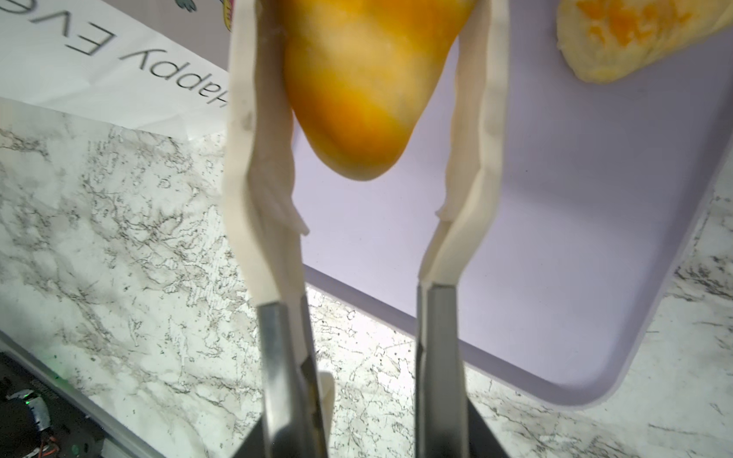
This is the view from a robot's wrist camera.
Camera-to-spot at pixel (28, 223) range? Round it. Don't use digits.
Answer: Thirty-six centimetres.
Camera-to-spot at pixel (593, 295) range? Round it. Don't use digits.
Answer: Eighteen centimetres.
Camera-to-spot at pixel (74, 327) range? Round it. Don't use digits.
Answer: Thirty-five centimetres.
